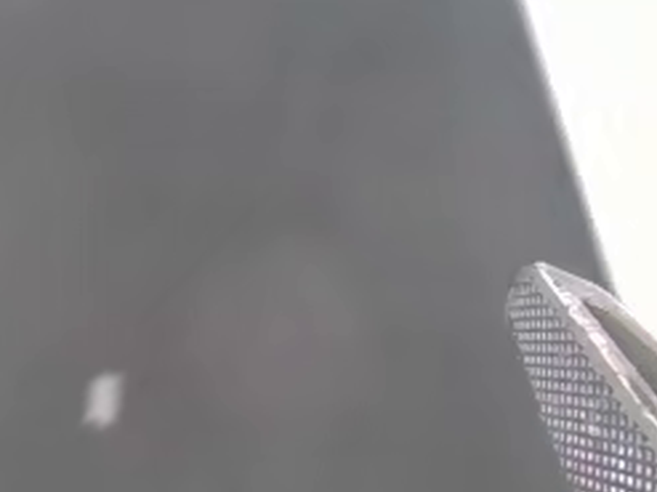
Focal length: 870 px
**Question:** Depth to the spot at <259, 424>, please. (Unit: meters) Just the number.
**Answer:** 0.466

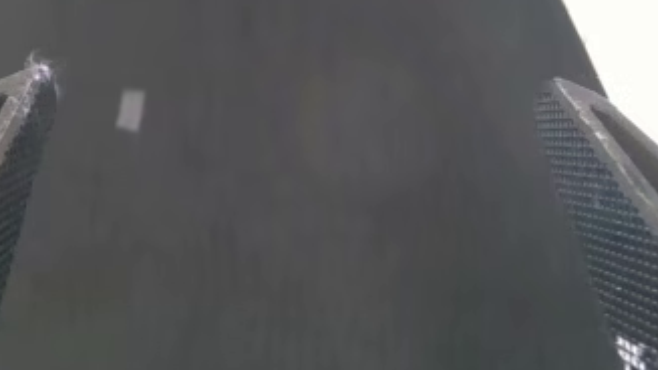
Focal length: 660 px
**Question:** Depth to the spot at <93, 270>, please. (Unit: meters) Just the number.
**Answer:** 0.325

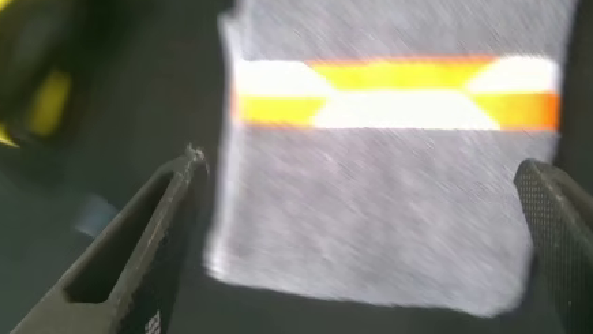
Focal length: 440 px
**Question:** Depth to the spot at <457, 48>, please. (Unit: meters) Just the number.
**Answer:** 0.222

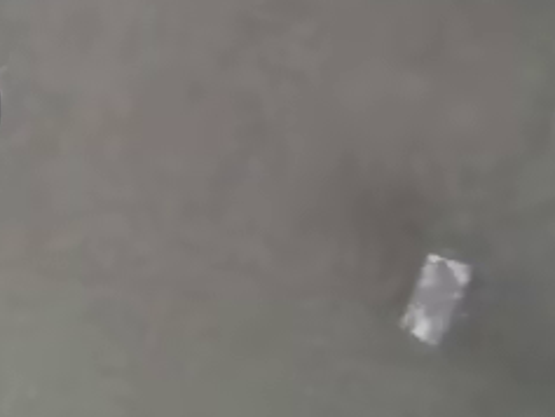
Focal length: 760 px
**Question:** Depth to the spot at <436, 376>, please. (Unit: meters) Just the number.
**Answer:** 0.264

